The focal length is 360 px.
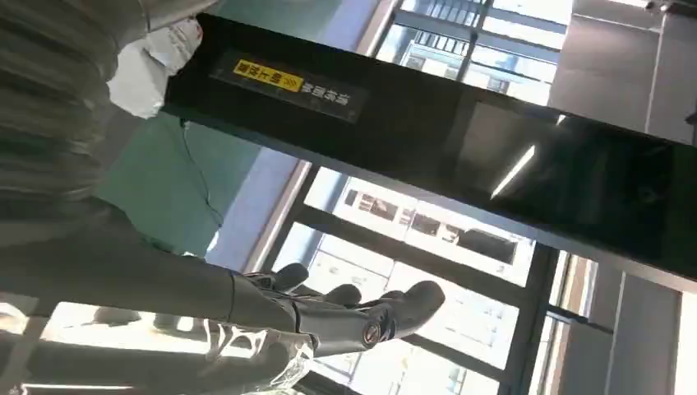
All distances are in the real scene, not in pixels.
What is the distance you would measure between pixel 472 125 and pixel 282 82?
23.5 centimetres

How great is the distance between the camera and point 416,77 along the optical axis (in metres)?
0.43

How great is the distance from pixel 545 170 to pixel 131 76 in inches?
17.49

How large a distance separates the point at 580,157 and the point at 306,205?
344.0cm

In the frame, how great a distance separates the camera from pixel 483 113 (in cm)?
41.1

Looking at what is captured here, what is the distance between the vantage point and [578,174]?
0.38m

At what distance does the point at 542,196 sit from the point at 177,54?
17.07 inches

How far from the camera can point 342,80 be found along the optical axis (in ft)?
1.44

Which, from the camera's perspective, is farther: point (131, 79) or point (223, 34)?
point (223, 34)

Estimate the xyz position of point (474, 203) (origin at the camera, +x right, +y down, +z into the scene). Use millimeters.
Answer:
(135, 4, 381)

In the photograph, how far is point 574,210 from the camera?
37.0 centimetres

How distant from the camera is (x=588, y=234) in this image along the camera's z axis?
0.36m

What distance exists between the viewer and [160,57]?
15.14 inches

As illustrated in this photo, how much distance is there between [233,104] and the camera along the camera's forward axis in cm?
43.8

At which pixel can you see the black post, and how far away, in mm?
[428,140], 405 mm

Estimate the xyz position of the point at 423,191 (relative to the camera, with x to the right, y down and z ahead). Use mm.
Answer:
(83, -10, 393)
